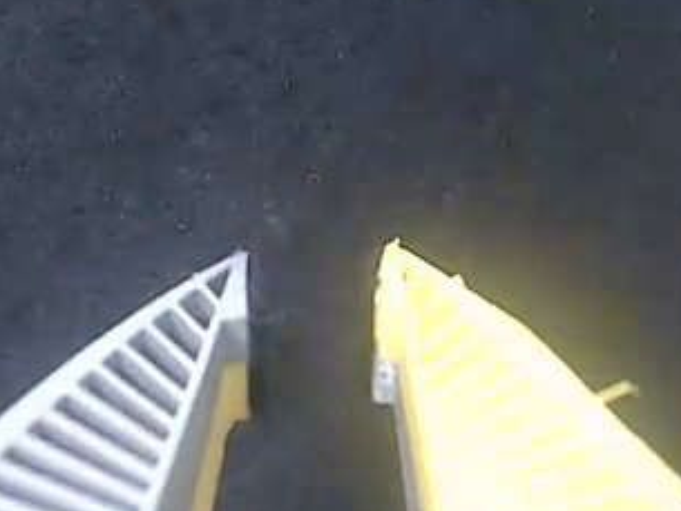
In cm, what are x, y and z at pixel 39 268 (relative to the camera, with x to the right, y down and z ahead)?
(-5.2, 0.2, 17.8)

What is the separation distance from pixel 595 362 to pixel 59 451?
0.114 m

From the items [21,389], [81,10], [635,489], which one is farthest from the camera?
[81,10]

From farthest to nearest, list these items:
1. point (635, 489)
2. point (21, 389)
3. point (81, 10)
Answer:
point (81, 10) > point (21, 389) > point (635, 489)

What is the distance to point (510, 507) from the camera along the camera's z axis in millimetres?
92

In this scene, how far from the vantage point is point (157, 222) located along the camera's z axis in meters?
0.184

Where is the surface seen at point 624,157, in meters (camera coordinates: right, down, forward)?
(0.057, -0.020, 0.202)

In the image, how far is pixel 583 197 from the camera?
198 mm

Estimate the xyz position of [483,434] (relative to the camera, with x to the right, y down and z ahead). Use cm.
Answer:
(1.4, 1.7, 10.2)

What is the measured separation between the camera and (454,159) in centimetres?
19.6

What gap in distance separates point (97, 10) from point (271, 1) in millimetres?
34

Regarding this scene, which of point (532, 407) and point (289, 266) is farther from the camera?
point (289, 266)

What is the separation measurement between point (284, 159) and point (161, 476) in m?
0.102

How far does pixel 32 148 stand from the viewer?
18.5 centimetres

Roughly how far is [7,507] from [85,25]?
12.4 cm

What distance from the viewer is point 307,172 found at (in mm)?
191

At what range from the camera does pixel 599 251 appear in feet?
0.637

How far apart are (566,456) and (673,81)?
134 mm

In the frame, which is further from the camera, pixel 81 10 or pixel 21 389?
pixel 81 10

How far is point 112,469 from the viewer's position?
0.097 m

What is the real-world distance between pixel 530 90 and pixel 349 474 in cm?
8.4

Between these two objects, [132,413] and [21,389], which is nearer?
[132,413]

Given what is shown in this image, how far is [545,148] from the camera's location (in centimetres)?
20.0
